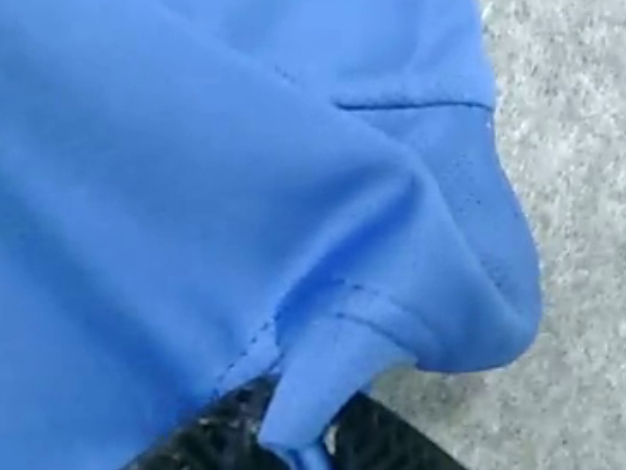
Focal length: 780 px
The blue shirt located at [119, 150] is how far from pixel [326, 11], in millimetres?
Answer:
Around 40 mm.
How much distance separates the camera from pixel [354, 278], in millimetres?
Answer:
The camera is 125 mm from pixel [354, 278].
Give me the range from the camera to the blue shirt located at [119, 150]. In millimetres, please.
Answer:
Depth: 124 mm.
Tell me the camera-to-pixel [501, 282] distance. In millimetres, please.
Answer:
It's about 131 mm away.
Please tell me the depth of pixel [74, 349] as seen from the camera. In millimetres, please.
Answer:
I'd say 128 mm.
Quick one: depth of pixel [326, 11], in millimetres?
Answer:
Maybe 130 mm.
